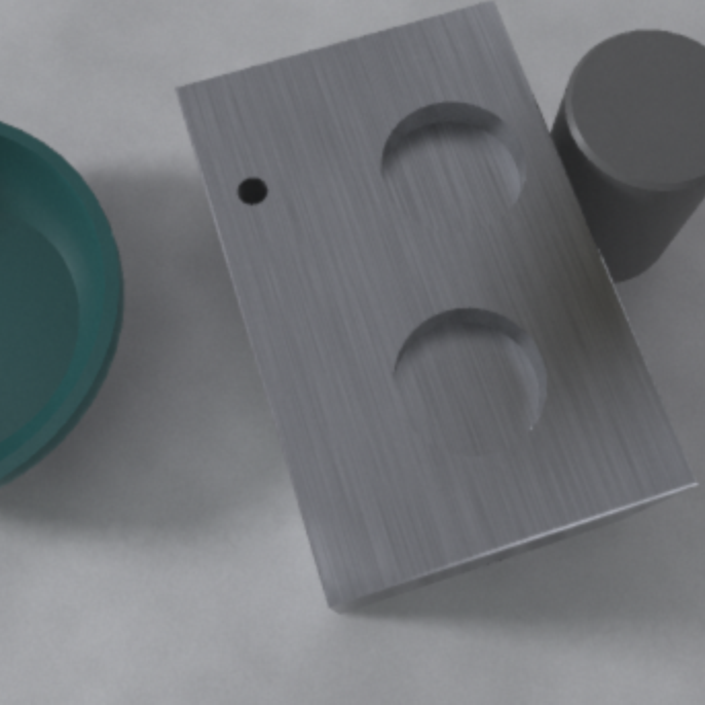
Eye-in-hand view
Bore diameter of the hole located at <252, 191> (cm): 0.6 cm
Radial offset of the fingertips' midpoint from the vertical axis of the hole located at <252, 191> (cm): 8.2 cm
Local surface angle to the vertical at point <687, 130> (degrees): 90 deg
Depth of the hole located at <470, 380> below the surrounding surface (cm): 0.9 cm
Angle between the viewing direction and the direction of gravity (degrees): 16 deg
